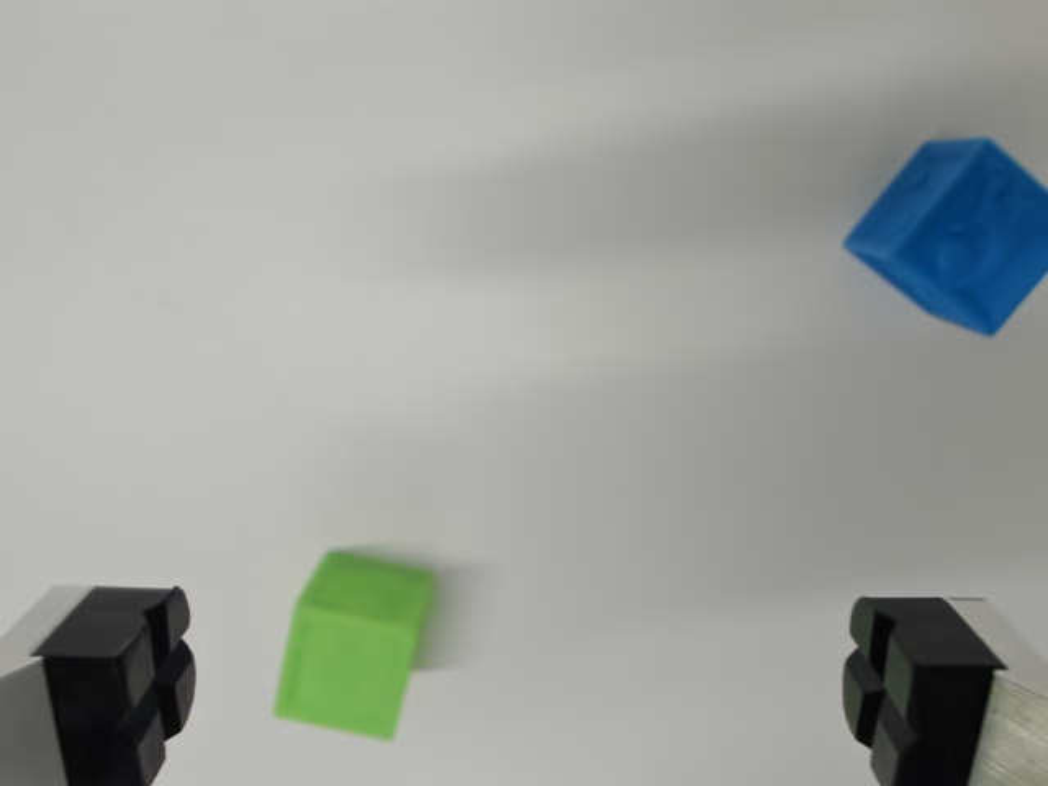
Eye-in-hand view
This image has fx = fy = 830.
Prompt: To make the soft green rubbery cube at [362, 606] bump the blue cube at [955, 233] by a sideways shove, should the shove go leftward or rightward, as the camera sees it?
a: leftward
b: rightward
Response: b

Prompt: Is the soft green rubbery cube at [362, 606]'s pixel column index in the image higher than the blue cube at [955, 233]'s?
a: no
b: yes
Response: a

Prompt: Trimming the image upward from its lower edge, which of the blue cube at [955, 233] or the soft green rubbery cube at [362, 606] is the last to be trimmed off?
a: the blue cube
b: the soft green rubbery cube
Response: a

